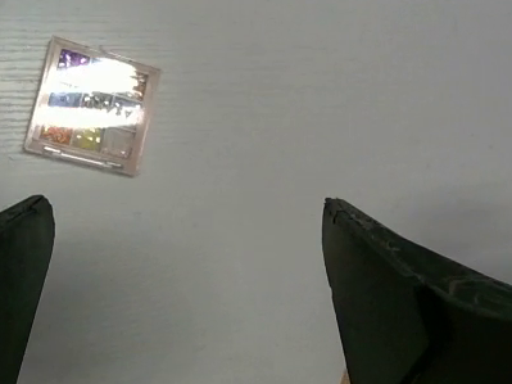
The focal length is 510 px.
Which way to the square glitter eyeshadow palette at [94, 103] from the tool tip, left or right? -> Left.
If the gripper moves 0.07 m in the direction it points, is it still short of the square glitter eyeshadow palette at [94, 103], or not? -> Yes.
